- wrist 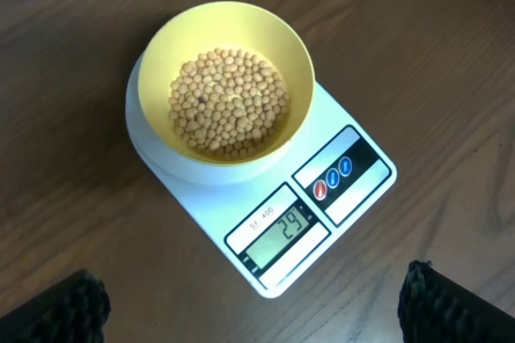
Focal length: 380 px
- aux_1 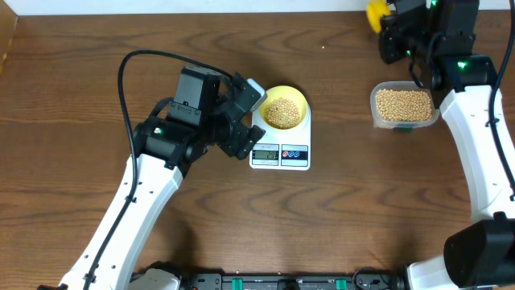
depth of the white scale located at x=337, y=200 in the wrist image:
0.303 metres.
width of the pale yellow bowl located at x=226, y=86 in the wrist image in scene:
0.117 metres.
